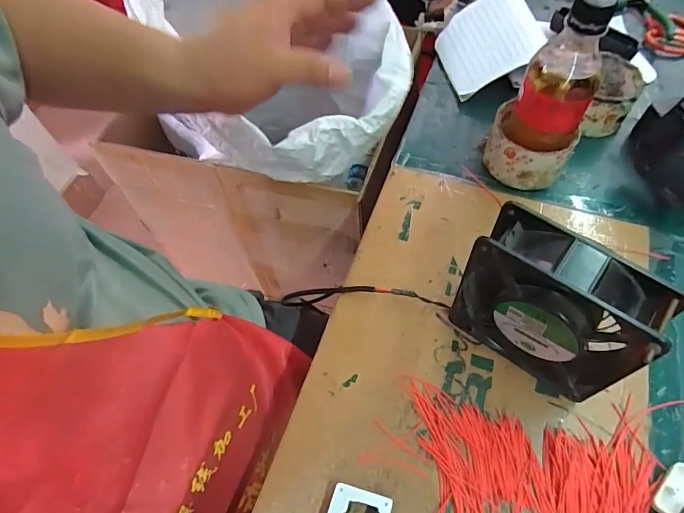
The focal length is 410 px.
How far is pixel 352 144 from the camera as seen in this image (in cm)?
47.9

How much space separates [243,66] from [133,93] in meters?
0.105

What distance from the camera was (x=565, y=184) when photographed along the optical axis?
1.369 feet

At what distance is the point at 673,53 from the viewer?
0.522 m

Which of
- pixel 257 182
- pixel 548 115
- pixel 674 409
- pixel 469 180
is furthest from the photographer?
pixel 257 182

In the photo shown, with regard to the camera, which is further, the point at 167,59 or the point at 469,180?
the point at 469,180

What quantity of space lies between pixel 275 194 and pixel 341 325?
0.926 ft

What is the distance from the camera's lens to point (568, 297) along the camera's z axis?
24.6 centimetres

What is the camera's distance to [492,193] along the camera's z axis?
414mm

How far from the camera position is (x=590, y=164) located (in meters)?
0.436

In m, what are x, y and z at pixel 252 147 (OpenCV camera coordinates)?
(-0.093, -0.115, 0.471)

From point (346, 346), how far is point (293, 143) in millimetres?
235

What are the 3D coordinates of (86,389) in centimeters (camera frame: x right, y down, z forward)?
(-15.1, 8.1, 25.8)

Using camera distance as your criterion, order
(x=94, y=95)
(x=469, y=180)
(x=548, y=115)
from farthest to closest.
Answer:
(x=469, y=180) → (x=94, y=95) → (x=548, y=115)

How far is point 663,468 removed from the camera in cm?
25.9

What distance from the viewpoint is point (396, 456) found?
28.4cm

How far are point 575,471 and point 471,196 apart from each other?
26.3 cm

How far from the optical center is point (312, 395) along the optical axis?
315 mm

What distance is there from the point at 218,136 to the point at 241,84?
0.490 feet

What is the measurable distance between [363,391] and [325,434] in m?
0.042

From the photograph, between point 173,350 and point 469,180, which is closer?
point 173,350

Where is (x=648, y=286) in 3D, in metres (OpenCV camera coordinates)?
(0.180, 0.018, 0.223)

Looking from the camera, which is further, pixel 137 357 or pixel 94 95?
pixel 94 95
